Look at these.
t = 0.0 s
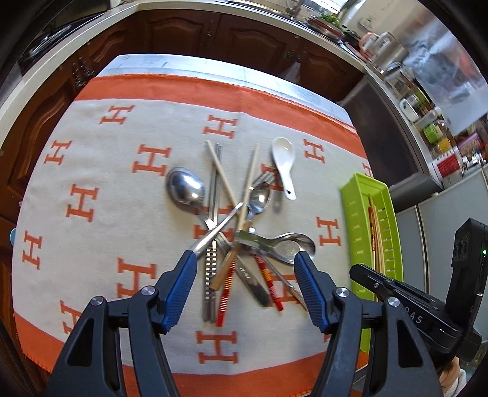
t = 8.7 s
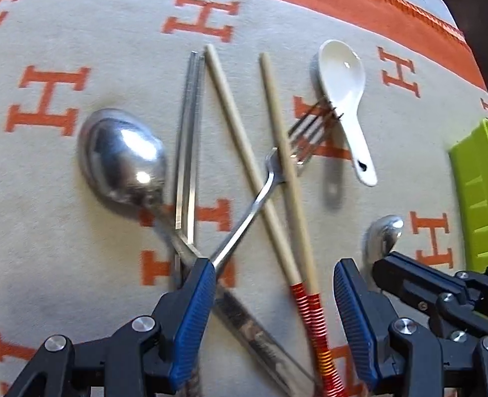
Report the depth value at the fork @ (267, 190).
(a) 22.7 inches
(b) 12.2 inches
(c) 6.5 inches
(c) 6.5 inches
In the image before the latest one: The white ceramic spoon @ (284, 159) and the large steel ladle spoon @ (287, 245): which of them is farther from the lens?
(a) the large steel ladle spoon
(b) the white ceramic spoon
(b) the white ceramic spoon
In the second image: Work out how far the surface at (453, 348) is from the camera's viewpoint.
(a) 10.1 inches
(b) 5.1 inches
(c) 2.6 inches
(c) 2.6 inches
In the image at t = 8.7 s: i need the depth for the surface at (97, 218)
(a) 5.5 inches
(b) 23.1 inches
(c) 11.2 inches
(a) 5.5 inches
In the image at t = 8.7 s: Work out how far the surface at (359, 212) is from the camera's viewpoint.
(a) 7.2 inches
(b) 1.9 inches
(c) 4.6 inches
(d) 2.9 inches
(a) 7.2 inches
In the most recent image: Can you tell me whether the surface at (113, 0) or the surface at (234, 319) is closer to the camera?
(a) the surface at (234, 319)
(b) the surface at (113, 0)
(a) the surface at (234, 319)
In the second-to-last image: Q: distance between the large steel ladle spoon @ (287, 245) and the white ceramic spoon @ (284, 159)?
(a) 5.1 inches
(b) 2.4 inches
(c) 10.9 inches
(a) 5.1 inches
